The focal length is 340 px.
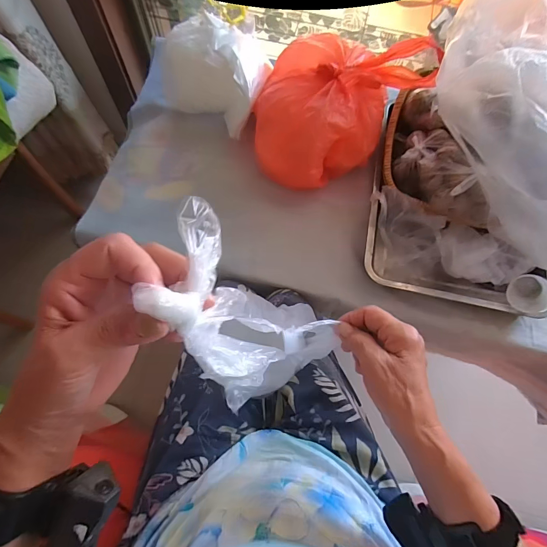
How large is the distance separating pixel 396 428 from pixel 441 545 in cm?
10.4

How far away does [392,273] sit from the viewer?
61.0 centimetres

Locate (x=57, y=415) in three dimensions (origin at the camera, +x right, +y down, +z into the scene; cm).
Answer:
(-13.6, 8.9, 21.4)

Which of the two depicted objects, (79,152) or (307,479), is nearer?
(307,479)

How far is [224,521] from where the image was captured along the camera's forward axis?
33.0cm

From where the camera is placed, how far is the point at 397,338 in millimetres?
307

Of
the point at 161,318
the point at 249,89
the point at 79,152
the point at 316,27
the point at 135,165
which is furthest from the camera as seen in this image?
the point at 79,152

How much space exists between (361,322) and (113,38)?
920mm

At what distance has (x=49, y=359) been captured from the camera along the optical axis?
18.3cm

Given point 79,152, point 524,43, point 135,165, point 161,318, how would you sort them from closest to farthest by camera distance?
point 161,318
point 524,43
point 135,165
point 79,152

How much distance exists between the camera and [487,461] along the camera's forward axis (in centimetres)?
125.4

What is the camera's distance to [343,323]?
0.35 meters

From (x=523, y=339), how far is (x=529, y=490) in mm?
894

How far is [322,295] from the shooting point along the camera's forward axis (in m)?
0.62

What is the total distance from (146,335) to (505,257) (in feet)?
2.12

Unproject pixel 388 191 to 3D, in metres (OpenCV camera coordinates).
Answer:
(0.202, -0.145, 0.601)

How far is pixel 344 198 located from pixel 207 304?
1.676 feet

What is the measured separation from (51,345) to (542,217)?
0.57 metres

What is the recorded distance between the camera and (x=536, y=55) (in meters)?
0.46

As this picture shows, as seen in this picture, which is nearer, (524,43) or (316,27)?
(524,43)

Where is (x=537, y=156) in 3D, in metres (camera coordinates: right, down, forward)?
(0.353, -0.156, 0.457)

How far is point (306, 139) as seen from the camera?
582 millimetres
